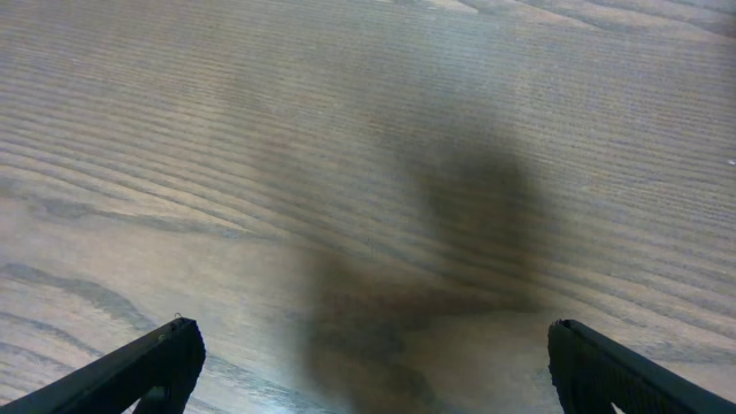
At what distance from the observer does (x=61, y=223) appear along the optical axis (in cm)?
21.9

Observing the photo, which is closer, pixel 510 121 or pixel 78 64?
pixel 510 121

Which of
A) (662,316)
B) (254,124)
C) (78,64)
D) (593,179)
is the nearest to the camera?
(662,316)

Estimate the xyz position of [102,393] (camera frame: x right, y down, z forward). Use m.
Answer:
(-0.047, 0.033, 0.065)

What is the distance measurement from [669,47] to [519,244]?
0.163 m

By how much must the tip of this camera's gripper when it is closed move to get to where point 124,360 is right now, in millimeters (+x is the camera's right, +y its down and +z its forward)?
(-46, -4, -24)

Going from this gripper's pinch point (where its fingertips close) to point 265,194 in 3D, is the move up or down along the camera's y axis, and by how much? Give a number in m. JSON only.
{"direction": "up", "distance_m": 0.041}

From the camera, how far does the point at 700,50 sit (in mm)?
225

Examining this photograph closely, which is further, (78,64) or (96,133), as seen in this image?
(78,64)

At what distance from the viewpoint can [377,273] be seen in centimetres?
19.3

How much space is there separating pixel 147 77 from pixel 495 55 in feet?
0.765

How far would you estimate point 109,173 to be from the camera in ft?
0.751

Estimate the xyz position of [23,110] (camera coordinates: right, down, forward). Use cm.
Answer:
(-23.8, -6.6, 25.3)

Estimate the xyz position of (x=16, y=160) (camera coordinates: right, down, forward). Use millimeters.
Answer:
(-229, -31, 239)

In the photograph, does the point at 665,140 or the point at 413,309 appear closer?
the point at 413,309

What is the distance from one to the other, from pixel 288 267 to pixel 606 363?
0.156m

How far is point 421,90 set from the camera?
0.231 m

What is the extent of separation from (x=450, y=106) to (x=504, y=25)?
73mm

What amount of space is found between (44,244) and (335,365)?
185mm

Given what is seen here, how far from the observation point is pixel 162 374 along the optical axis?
82 millimetres

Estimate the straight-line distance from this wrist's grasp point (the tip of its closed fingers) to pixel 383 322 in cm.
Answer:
9.2

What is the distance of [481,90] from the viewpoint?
0.747 feet

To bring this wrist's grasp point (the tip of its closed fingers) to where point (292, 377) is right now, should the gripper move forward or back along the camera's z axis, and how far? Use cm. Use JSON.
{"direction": "forward", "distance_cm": 8.3}

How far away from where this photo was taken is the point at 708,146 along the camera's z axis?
202mm

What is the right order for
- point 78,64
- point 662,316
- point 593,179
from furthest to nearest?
point 78,64, point 593,179, point 662,316

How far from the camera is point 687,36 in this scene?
0.229 m

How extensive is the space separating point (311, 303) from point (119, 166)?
152 millimetres
